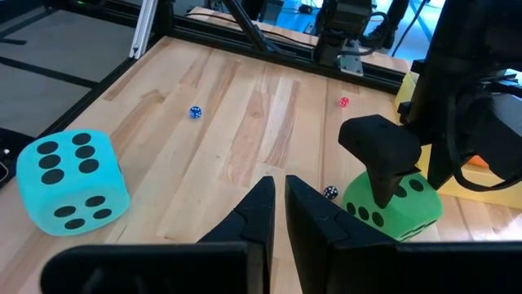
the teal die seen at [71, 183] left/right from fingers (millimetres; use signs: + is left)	179
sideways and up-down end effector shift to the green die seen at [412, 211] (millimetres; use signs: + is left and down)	[-149, 106]
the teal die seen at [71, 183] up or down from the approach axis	down
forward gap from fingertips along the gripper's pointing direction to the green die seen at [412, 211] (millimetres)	138
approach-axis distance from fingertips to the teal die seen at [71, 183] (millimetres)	113
